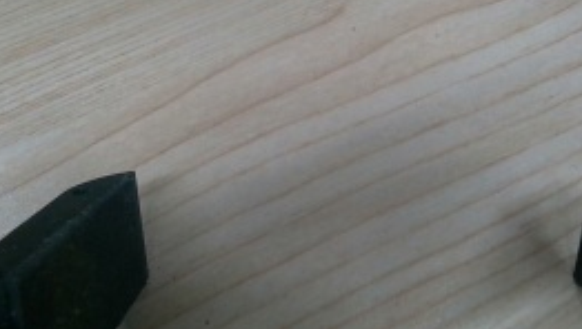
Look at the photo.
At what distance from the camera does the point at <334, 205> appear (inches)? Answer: Approx. 4.8 inches.
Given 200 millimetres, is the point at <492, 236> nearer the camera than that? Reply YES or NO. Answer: YES.
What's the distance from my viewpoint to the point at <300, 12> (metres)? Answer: Approx. 0.150 metres.
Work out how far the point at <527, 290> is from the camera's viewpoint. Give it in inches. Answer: Approx. 4.3 inches.
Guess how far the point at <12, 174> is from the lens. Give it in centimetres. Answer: Approx. 12.7 centimetres.
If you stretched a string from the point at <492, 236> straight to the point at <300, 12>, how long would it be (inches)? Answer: Approx. 3.4 inches.
